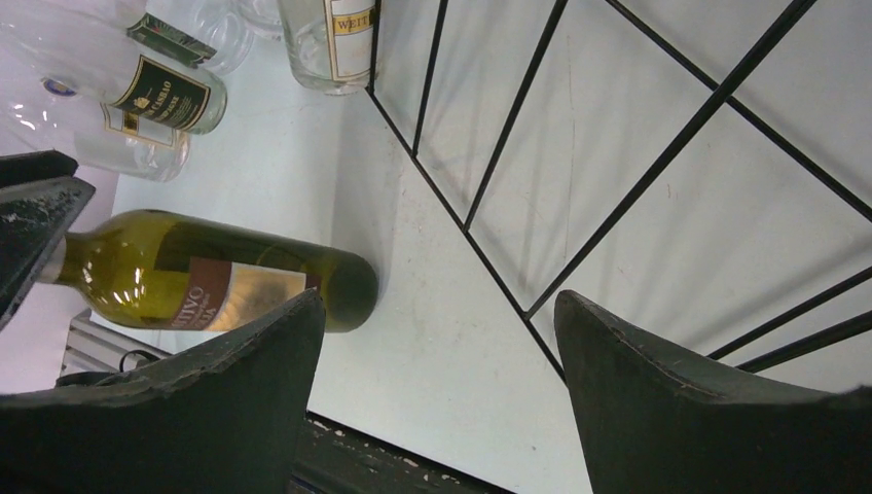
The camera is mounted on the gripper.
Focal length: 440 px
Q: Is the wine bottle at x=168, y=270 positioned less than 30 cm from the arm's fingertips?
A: Yes.
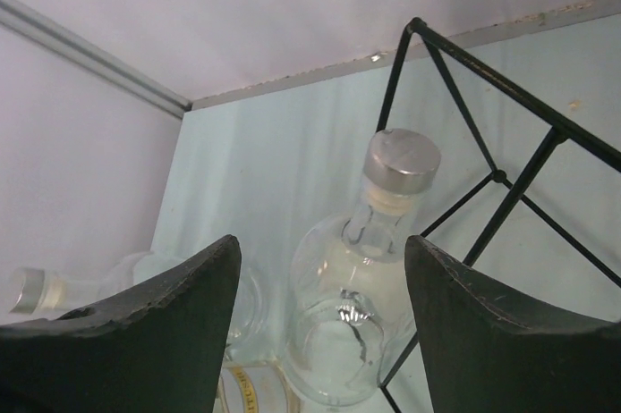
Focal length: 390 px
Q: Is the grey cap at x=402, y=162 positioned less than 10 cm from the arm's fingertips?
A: Yes.
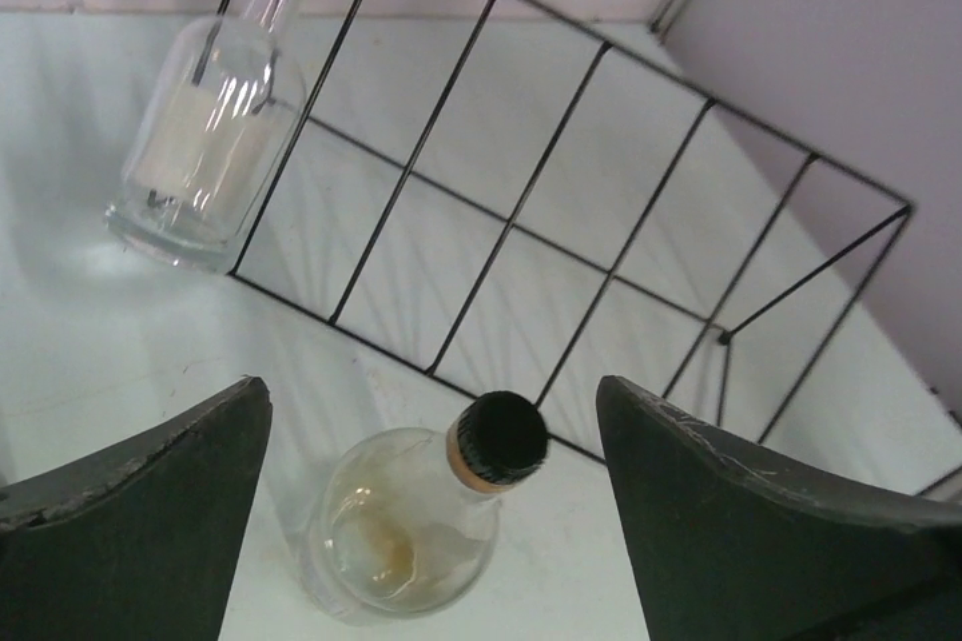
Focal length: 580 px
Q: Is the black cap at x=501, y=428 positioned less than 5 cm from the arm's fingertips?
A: Yes.
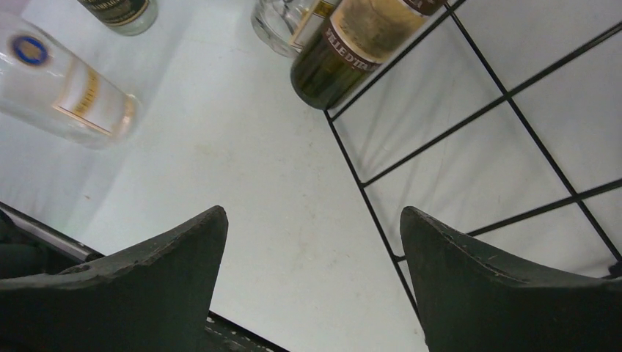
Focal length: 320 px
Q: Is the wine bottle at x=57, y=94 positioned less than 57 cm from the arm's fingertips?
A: Yes.
